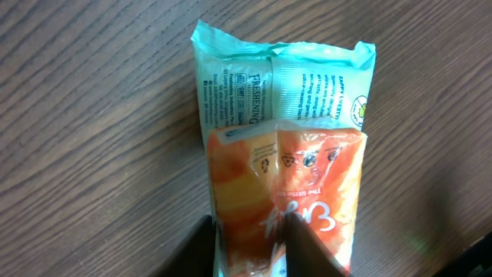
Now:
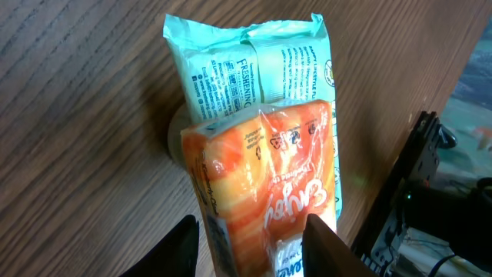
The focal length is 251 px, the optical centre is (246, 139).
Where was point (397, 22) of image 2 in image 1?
out of view
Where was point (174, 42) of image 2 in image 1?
[199, 46]
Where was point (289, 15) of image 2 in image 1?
[370, 40]
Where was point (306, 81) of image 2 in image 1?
[327, 112]
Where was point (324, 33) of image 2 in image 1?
[369, 65]
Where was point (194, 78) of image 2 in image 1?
[205, 82]
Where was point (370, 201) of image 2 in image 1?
[423, 274]
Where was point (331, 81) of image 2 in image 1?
[358, 119]
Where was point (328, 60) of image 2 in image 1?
[363, 96]
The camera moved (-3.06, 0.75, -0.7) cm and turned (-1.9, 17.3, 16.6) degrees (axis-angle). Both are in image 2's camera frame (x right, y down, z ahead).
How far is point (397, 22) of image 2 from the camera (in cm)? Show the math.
Same point in image 1: out of view, so can't triangulate
Estimated depth ≈ 33.8 cm
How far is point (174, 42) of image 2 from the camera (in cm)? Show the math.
Same point in image 1: (199, 46)
Lens distortion: small
With the camera's turn undone = (199, 46) rotated by (1.9, -17.3, -16.6) degrees = (82, 55)
Parallax in x = 82 - 174 = -92 px
Pixels from centre = 82 - 246 = -164 px
Depth = (focal length · move right - pixels from centre · move ahead) / parallax = (251 · (-3.06) - (-164) · (-0.7)) / (-92) = (-768.06 - 114.8) / (-92) = -882.86 / (-92) = 9.6 cm
